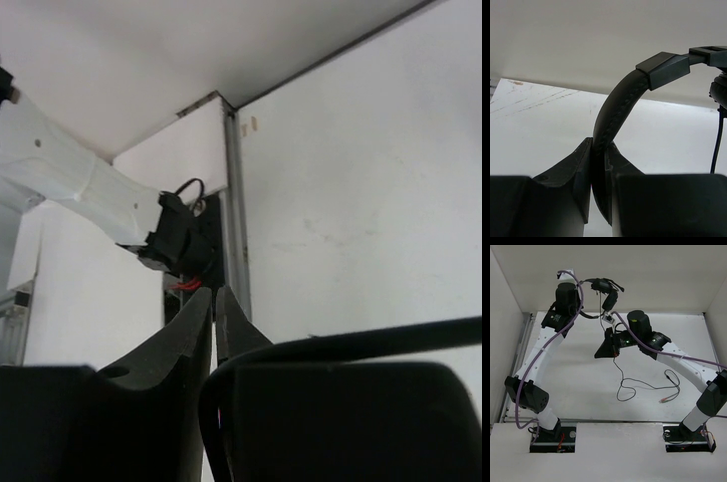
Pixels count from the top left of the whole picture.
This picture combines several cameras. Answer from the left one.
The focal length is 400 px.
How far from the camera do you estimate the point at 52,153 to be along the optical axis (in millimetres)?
333

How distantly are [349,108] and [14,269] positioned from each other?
788 millimetres

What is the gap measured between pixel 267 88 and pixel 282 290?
0.409 metres

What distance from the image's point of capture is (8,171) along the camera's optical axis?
31.6cm

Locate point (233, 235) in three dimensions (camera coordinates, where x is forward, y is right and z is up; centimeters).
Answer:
(56.1, -1.1, 0.8)

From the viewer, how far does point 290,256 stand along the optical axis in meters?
0.498

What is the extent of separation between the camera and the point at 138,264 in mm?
652

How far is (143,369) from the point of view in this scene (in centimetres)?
7.4

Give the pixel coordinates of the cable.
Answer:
[408,336]

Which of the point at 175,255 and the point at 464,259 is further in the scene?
the point at 175,255

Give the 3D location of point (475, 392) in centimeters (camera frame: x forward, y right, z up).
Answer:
(34.3, 20.2, -13.0)

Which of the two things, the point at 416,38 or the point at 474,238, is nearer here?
the point at 474,238

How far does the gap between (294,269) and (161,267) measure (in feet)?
0.542

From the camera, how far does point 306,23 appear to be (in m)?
0.617

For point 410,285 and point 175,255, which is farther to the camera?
point 175,255

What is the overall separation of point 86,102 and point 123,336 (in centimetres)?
41.6

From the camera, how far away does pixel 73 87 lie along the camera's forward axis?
2.195 feet

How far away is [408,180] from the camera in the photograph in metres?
0.445
